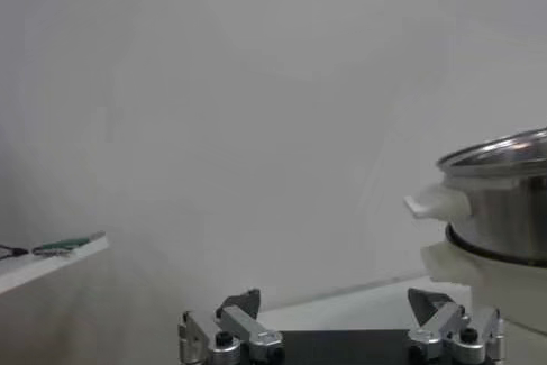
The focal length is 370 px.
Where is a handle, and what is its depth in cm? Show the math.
Location: (440, 203)
Edges: (406, 203), (468, 203)
Size in pixels = 468 - 406 = 62 px
Actual size ≈ 5.5 cm
Depth = focal length × actual size / size in pixels = 370 × 5.5 / 62 = 32.8 cm
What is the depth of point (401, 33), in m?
0.59
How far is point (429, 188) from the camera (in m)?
0.34
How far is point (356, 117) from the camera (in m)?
0.62
